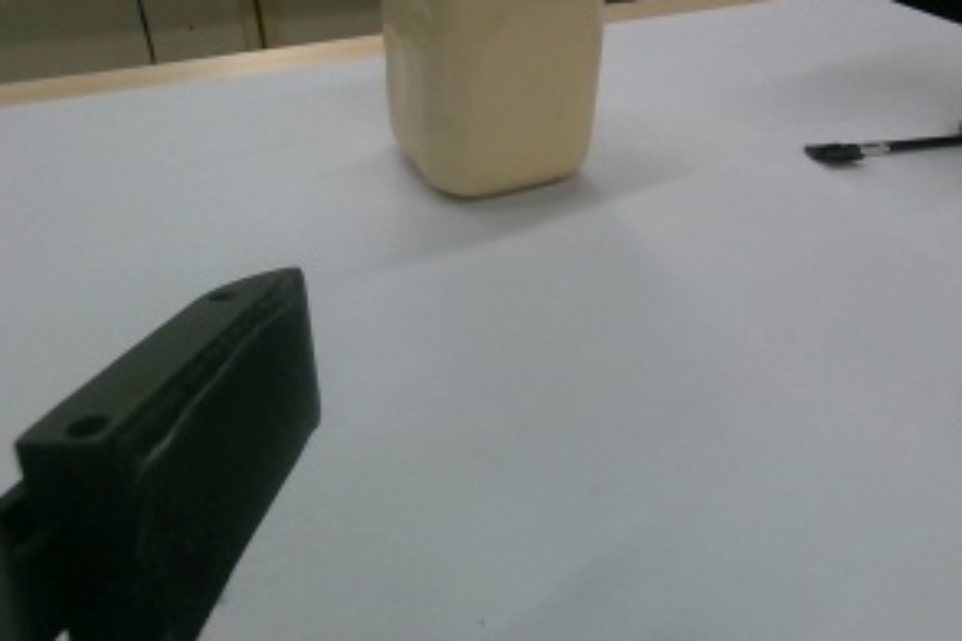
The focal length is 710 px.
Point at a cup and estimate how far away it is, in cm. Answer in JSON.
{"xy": [495, 1], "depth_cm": 27.3}
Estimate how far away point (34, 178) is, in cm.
31.6
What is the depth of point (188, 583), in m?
0.07
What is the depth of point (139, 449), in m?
0.06
